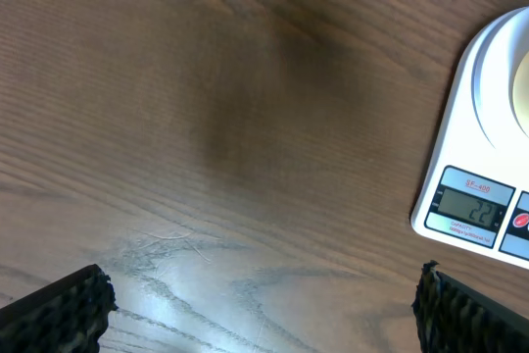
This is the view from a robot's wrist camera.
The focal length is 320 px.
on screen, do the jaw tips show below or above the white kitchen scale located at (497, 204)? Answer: below
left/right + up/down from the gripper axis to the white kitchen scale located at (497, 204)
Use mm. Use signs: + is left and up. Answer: (-195, -66)
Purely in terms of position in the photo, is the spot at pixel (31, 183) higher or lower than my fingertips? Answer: higher
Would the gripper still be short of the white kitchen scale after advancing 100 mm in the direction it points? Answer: yep
